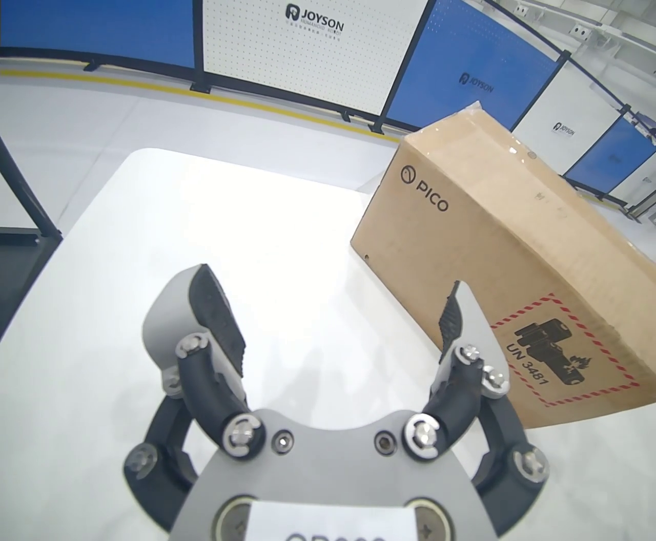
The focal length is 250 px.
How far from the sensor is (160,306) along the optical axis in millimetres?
90

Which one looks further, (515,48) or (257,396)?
(515,48)

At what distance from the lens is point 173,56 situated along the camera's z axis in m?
1.59

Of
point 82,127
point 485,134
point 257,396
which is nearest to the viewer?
point 257,396

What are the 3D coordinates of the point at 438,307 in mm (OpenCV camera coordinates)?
(123, 43, 286)

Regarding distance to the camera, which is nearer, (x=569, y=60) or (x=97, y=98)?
(x=97, y=98)

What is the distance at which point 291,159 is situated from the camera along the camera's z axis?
61.38 inches

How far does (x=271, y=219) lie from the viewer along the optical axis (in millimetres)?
353

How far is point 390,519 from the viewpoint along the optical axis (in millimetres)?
46

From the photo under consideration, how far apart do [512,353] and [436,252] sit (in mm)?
125

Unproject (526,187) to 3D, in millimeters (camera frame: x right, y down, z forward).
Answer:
(185, -80, 227)

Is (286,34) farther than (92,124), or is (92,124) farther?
(286,34)

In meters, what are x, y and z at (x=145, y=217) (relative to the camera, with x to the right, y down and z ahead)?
(-0.231, -0.065, 0.291)

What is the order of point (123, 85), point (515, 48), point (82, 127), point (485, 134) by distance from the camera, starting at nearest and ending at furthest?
1. point (485, 134)
2. point (82, 127)
3. point (123, 85)
4. point (515, 48)

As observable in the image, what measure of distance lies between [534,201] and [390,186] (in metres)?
0.14

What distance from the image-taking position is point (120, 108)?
1.35m

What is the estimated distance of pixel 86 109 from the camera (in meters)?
1.26

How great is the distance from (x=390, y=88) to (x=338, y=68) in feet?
1.58

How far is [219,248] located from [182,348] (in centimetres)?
24.3

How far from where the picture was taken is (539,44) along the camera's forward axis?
1.83 m

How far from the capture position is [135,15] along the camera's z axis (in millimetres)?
1358

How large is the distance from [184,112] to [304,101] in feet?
3.12

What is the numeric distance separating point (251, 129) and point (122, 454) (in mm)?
1878
